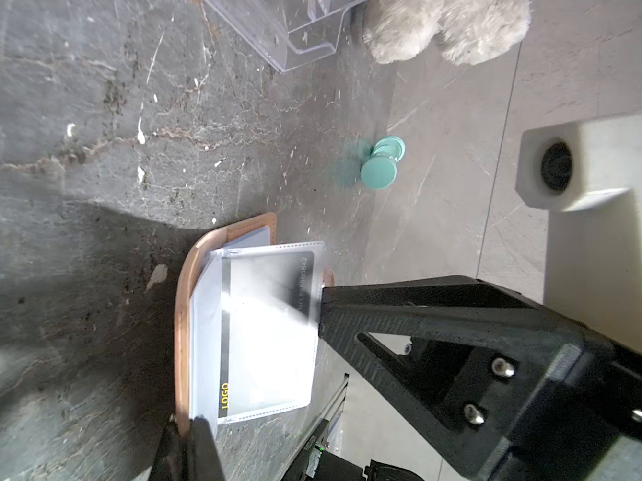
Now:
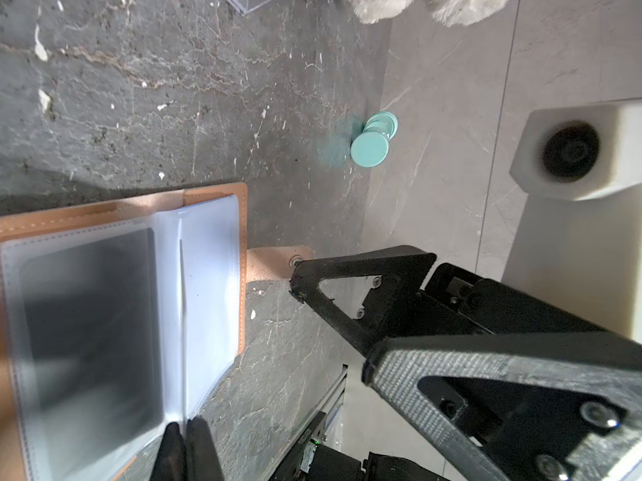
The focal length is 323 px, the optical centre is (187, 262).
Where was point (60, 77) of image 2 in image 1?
[152, 154]
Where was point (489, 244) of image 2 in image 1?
[488, 263]
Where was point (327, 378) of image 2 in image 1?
[330, 388]
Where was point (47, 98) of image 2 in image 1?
[143, 173]
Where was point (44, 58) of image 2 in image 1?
[143, 142]
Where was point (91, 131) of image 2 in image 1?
[169, 193]
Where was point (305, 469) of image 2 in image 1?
[310, 474]
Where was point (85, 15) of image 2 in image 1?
[170, 101]
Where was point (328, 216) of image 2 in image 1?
[338, 237]
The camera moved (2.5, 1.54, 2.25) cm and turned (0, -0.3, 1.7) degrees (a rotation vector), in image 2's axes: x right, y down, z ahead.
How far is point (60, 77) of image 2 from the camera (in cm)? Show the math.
In image 1: (152, 154)
Lens distortion: small, but non-square pixels can throw off triangulation
Depth by eye ≈ 9.8 cm
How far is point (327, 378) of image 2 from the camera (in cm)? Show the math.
In image 1: (330, 388)
Lens distortion: small, but non-square pixels can throw off triangulation
Depth by eye ≈ 50.5 cm
